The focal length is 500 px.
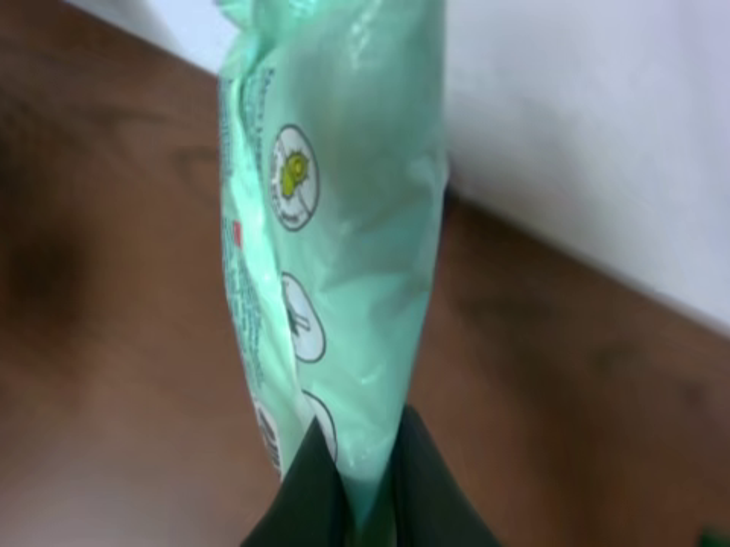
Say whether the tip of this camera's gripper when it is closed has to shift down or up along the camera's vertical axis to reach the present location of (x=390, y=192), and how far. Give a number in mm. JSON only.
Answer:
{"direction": "up", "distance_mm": 47}

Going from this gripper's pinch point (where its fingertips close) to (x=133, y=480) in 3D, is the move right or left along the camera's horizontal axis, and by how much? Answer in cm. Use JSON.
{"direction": "left", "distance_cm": 17.4}

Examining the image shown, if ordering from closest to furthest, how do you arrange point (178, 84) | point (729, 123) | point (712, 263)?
point (729, 123)
point (712, 263)
point (178, 84)

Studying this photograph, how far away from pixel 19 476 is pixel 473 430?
0.36 m

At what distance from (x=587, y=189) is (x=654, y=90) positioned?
104mm

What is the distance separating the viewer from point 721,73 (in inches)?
10.81

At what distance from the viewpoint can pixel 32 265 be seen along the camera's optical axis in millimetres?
409

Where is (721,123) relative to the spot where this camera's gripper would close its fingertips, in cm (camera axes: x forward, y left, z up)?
(20.4, -21.8, 12.5)

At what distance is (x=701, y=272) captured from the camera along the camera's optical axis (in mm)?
418

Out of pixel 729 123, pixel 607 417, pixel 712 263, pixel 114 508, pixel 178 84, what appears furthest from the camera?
pixel 178 84

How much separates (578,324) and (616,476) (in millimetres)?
138

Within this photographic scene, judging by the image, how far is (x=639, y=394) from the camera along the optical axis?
1.529ft

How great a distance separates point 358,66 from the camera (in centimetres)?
7.7

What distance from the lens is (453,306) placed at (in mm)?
464

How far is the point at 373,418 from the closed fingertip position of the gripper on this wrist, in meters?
0.02

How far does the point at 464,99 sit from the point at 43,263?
1.219 ft

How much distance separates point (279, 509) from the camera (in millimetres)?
62

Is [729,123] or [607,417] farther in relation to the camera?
[607,417]

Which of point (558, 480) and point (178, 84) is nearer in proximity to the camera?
point (558, 480)

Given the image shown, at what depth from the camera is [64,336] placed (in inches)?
15.54

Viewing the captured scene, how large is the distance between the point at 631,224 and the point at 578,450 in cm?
20.2

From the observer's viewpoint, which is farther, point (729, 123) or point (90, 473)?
point (90, 473)

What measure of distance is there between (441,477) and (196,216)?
0.42 meters

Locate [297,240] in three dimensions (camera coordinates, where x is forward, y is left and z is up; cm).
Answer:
(8.3, 1.1, 0.5)

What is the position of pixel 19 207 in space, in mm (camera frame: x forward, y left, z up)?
(424, 303, 58)

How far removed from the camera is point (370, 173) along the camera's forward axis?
7.8 cm

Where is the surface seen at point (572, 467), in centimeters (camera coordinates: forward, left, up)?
(43.1, -18.1, -16.9)
